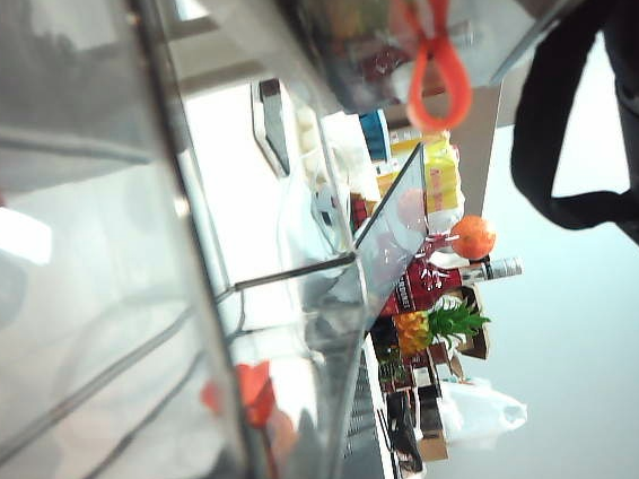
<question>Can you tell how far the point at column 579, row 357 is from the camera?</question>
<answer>151 cm</answer>
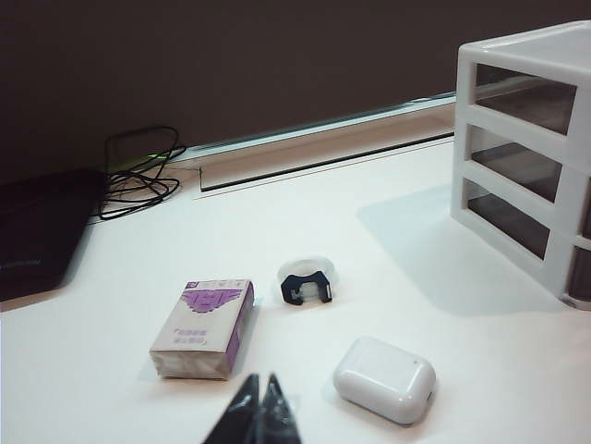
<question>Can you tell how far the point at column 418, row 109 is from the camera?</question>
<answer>70 cm</answer>
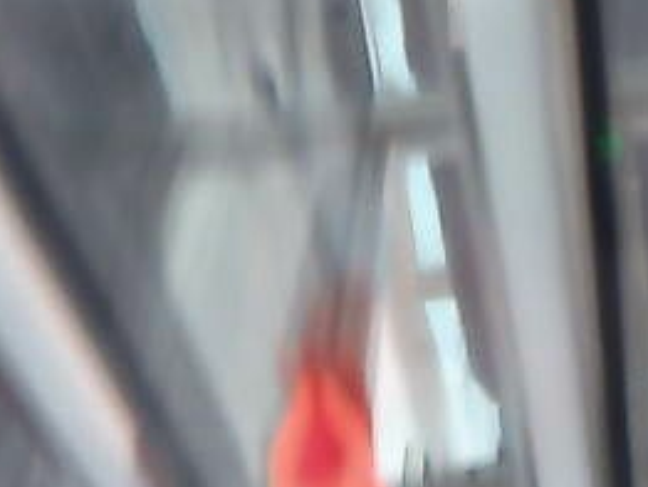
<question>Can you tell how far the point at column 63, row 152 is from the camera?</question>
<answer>11 cm</answer>
